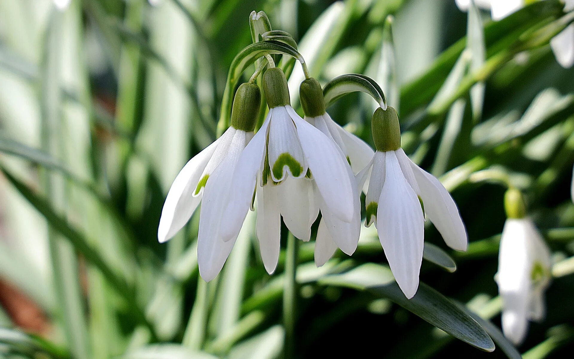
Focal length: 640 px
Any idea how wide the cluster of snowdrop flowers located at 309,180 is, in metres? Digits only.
0.037

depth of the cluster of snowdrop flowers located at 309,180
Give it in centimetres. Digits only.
9.3

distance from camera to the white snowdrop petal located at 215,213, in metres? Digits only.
0.083

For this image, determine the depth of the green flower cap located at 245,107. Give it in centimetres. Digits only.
8.8

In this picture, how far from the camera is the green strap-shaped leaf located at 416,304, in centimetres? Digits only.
9.5

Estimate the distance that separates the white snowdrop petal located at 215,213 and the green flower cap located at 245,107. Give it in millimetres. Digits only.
16

